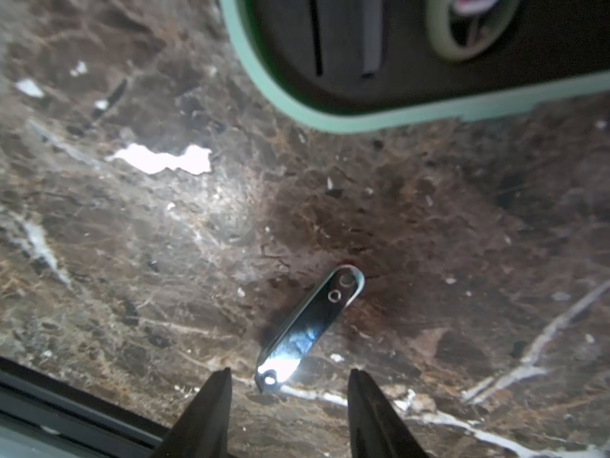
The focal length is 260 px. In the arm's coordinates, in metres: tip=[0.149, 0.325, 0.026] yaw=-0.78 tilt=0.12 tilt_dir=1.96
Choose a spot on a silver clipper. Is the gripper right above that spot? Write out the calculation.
Silver clipper: at (312, 324)
Going straight down, the gripper lands at: (291, 370)
Error right in the picture: about 0.007 m
Error up in the picture: about 0.018 m
Picture right, in the arm's axes = (cos(yaw), sin(yaw)) = (cos(-0.78), sin(-0.78)) = (0.711, -0.703)
Picture up, in the arm's axes = (-sin(yaw), cos(yaw)) = (0.703, 0.711)
Move = error right * picture right + error up * picture up = 0.007 * (0.711, -0.703) + 0.018 * (0.703, 0.711) = (0.018, 0.008) m
Goal = tip + move = (0.149, 0.325) + (0.018, 0.008) = (0.167, 0.333) m
Distance to move = sqrt(0.018^2 + 0.008^2) = 0.01970 m
Lined up (within 0.02 m)? 0.01970 < 0.02, so yes
